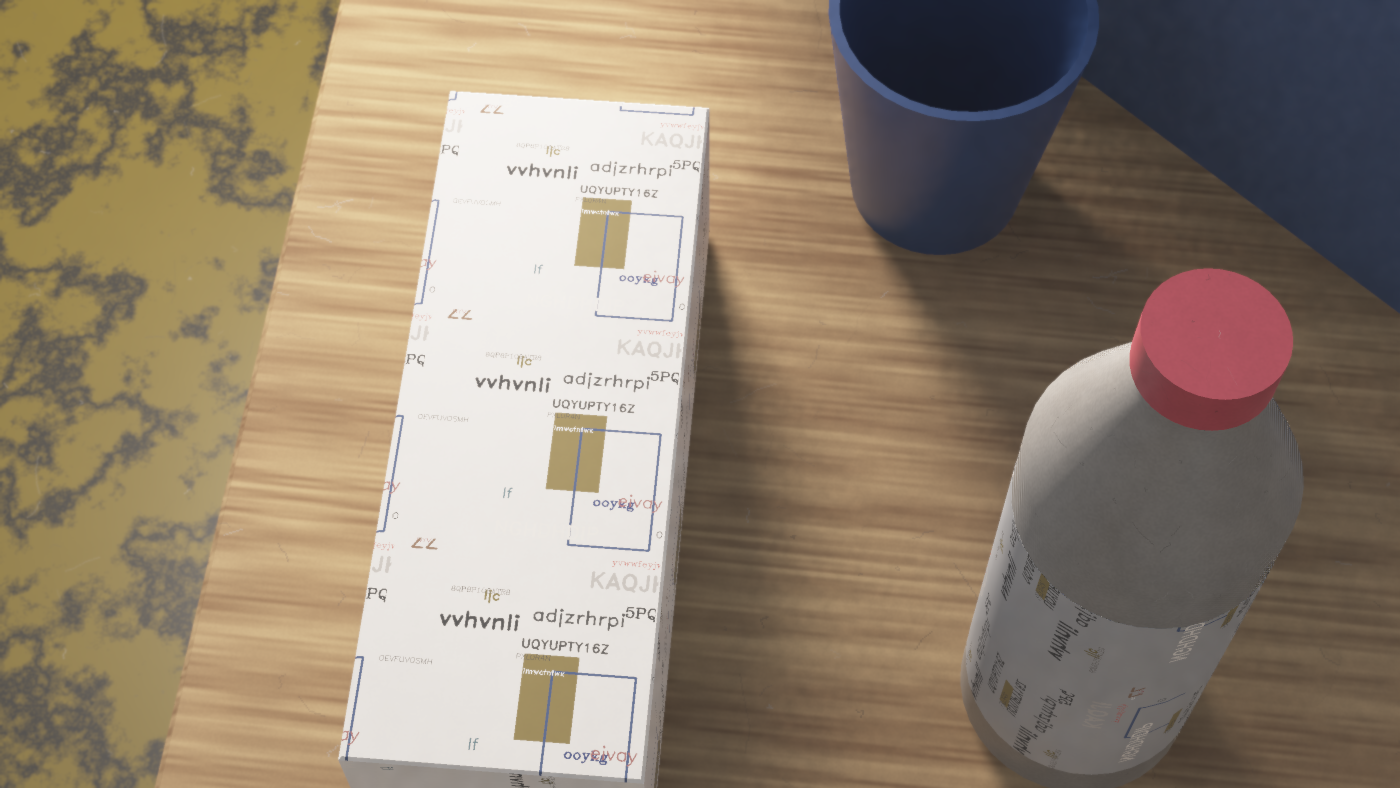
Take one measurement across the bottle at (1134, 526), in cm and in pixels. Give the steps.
Actual span ≈ 6.0 cm
Edge pixels: (1016, 462), (1256, 593)
Apparent span = √((1256 - 1016)² + (593 - 462)²) = 273 px
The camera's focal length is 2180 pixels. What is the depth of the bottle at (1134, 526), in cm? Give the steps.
Depth = focal length × actual span / apparent span = 2180 × 6.0 / 273 = 47.9 cm
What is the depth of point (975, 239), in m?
0.661
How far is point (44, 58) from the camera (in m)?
1.453
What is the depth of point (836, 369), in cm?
64.7
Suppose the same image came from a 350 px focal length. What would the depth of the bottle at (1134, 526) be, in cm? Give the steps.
Depth = focal length × actual span / apparent span = 350 × 6.0 / 273 = 7.7 cm
